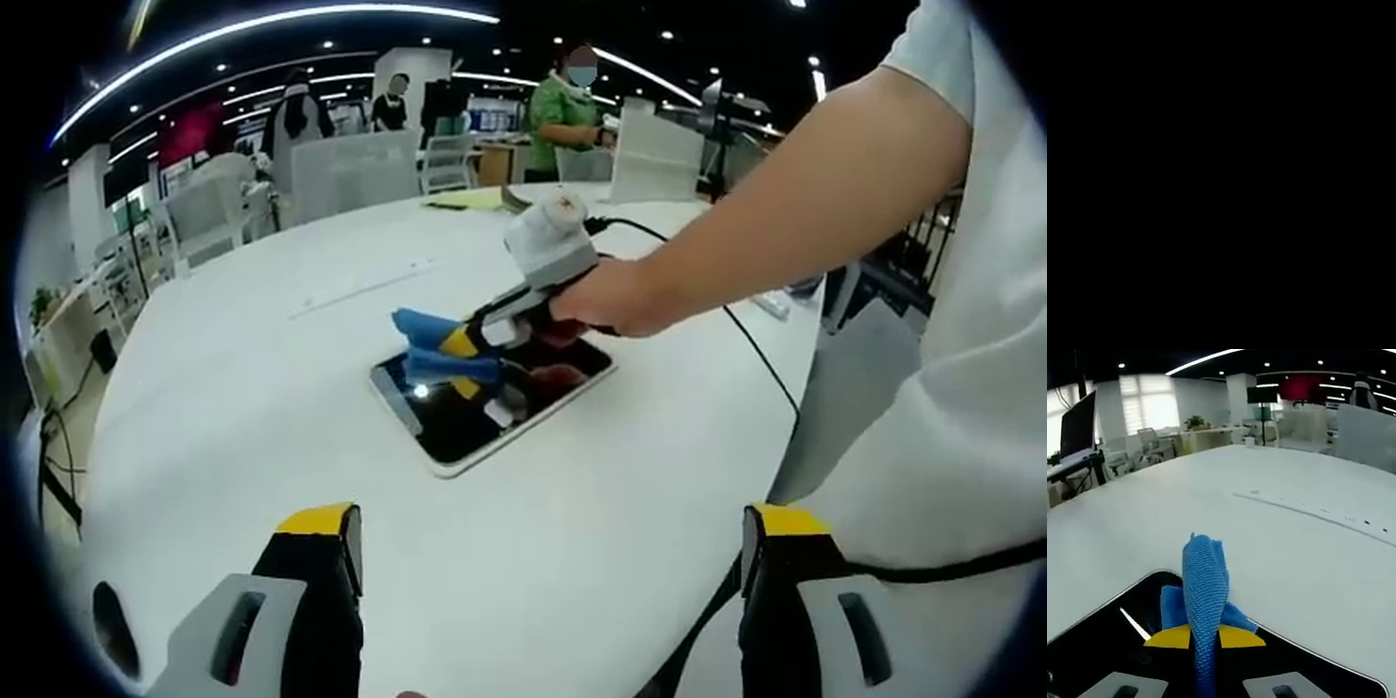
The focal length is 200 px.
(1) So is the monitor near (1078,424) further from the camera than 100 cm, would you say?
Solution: no
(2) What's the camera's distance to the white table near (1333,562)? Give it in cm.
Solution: 18.0
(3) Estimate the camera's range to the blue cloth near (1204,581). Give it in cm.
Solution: 11.2
